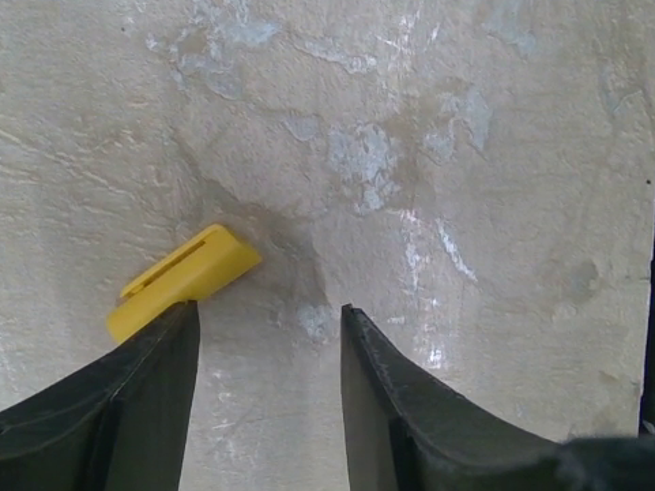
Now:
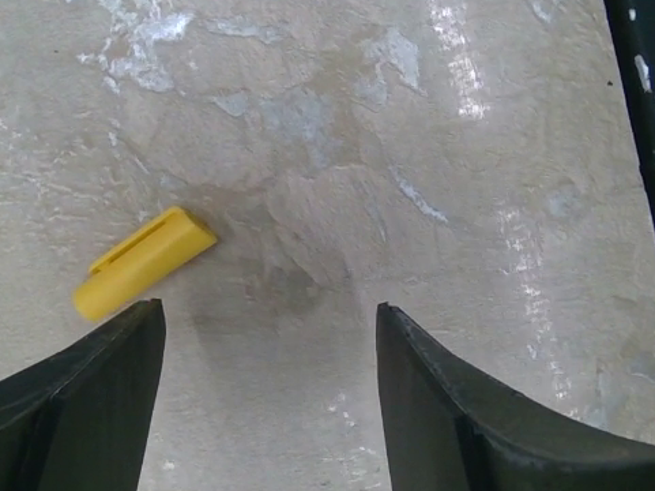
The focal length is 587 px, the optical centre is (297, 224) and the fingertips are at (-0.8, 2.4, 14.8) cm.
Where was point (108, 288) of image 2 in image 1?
[143, 310]
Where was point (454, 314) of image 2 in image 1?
[460, 367]
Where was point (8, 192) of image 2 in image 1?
[34, 172]
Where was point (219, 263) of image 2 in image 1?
[250, 285]
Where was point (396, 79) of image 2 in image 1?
[465, 138]
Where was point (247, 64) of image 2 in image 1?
[325, 90]
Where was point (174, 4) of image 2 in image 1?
[265, 10]
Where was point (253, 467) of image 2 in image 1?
[237, 486]
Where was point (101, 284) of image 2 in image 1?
[137, 307]
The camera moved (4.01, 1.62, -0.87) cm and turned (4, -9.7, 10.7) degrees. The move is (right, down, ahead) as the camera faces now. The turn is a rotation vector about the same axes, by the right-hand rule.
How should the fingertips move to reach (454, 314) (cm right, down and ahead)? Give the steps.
In image 1: (460, 367)
Lens distortion: small
Corrected for the turn = (460, 367) rotated by (-4, 9.7, -10.7) degrees = (608, 377)
Shift in x = 608 - 454 = 154 px
Pixels from centre = 608 - 297 = 311 px
Depth = (focal length * move right - pixels from centre * move ahead) / shift = (587 * 4.01 - 311 * (-0.87)) / 154 = (2353.87 - (-270.57)) / 154 = 2624.44 / 154 = 17.0 cm
Right of the camera = (x - centre x) * depth / focal length = (454 - 297) * 17.0 / 587 = 4.5 cm
Down from the camera = (y - centre y) * depth / focal length = (314 - 224) * 17.0 / 587 = 2.6 cm
Offset = (right, down, depth) - fingertips = (4.5, 2.6, 17.0) - (-0.8, 2.4, 14.8) = (5.3, 0.2, 2.2) cm
Would the fingertips close on that exact spot? no
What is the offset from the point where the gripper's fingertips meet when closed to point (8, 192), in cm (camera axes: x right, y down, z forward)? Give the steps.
In image 1: (34, 172)
Lens distortion: small
Corrected for the turn = (34, 172) rotated by (-4, 9.7, -10.7) degrees = (145, 253)
Shift in x = 145 - 8 = 137 px
Pixels from centre = 145 - 297 = -152 px
Depth = (focal length * move right - pixels from centre * move ahead) / shift = (587 * 4.01 - (-152) * (-0.87)) / 137 = (2353.87 - 132.24) / 137 = 2221.63 / 137 = 16.2 cm
Right of the camera = (x - centre x) * depth / focal length = (8 - 297) * 16.2 / 587 = -8.0 cm
Down from the camera = (y - centre y) * depth / focal length = (192 - 224) * 16.2 / 587 = -0.9 cm
Offset = (right, down, depth) - fingertips = (-8.0, -0.9, 16.2) - (-0.8, 2.4, 14.8) = (-7.2, -3.3, 1.4) cm
Would the fingertips close on that exact spot? no
